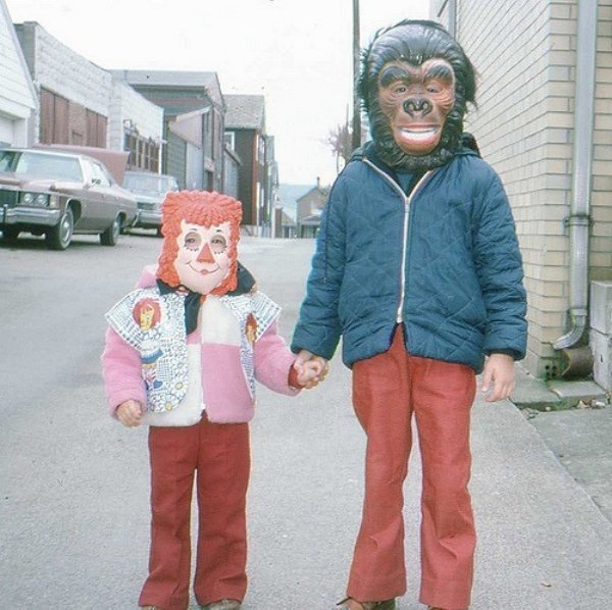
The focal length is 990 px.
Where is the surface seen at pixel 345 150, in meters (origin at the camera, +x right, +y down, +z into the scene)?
(1.03, -4.06, 26.05)

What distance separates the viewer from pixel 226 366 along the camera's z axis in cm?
309

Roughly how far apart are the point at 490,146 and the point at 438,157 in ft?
19.3

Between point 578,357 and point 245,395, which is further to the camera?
point 578,357

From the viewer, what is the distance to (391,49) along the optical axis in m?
3.08

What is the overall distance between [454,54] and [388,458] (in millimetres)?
1272

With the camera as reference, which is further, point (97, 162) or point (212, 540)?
point (97, 162)

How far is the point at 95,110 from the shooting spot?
28.6 meters

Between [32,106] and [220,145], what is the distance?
29.9 metres

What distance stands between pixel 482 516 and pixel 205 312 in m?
1.82

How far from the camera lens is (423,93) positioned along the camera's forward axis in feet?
10.0

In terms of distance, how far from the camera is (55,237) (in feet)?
51.1

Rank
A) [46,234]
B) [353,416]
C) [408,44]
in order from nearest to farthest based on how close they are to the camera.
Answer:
1. [408,44]
2. [353,416]
3. [46,234]

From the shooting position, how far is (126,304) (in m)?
3.07

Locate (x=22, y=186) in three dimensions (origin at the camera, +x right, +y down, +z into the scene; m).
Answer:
(-4.27, -1.79, 14.95)

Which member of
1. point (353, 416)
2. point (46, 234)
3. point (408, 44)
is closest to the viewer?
point (408, 44)

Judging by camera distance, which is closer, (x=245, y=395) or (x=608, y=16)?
(x=245, y=395)

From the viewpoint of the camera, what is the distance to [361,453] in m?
5.24

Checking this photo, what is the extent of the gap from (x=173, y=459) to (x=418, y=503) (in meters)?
1.73

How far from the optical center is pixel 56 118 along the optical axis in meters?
24.6

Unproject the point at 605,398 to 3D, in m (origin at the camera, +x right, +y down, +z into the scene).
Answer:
(1.91, 0.60, 6.32)

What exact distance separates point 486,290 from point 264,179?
64.0m

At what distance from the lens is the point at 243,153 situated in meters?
60.9
